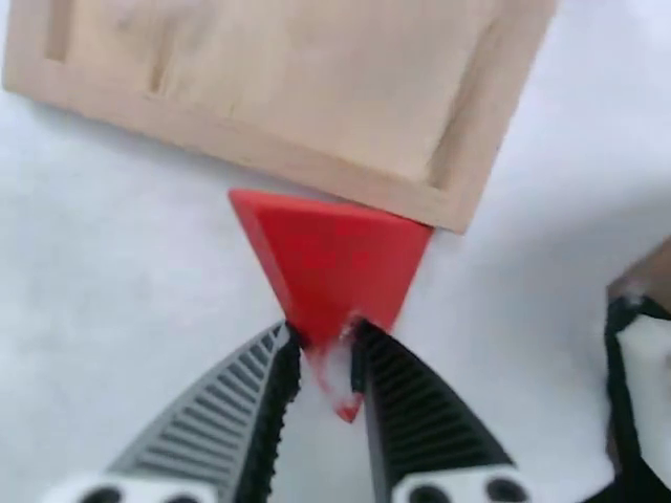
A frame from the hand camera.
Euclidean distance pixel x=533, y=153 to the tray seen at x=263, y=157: 2.7 inches
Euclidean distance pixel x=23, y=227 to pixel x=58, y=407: 2.2 inches
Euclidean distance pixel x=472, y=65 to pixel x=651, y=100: 1.8 inches
